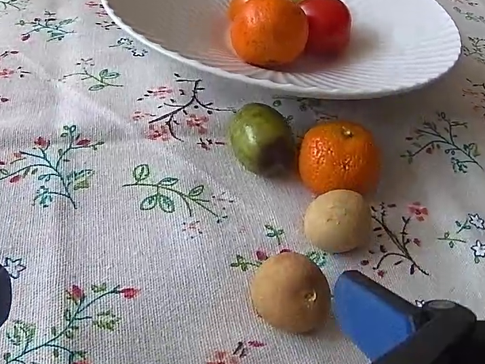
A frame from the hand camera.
Q: In the picture, would the orange fruit at pixel (337, 154) be moved right or left to get to the green fruit at pixel (262, 139)?
A: left
Q: If you start at the orange fruit at pixel (337, 154) and move toward the red fruit at pixel (330, 16) in the picture, do you go down or up?
A: up
Q: Considering only the image's vertical axis, to reach the green fruit at pixel (262, 139), which way does the red fruit at pixel (330, 16) need to move?
A: down
Q: Check this for me: is the green fruit at pixel (262, 139) narrower than 6cm? True or false?
A: true
